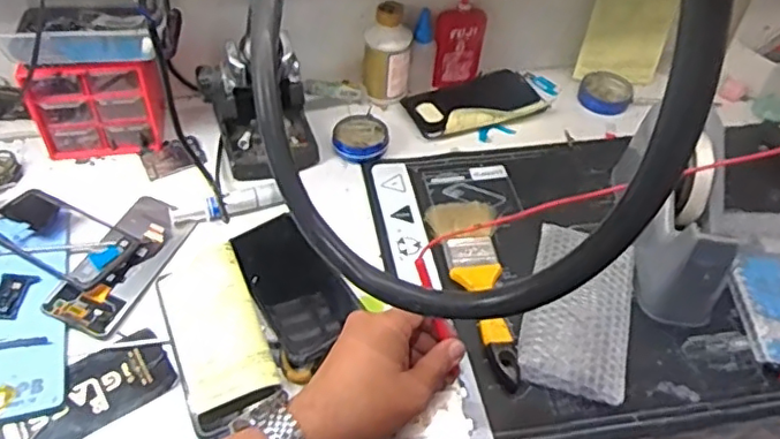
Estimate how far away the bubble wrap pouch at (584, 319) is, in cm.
58.4
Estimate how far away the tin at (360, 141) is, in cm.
74.2
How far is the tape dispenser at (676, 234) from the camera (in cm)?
61.7
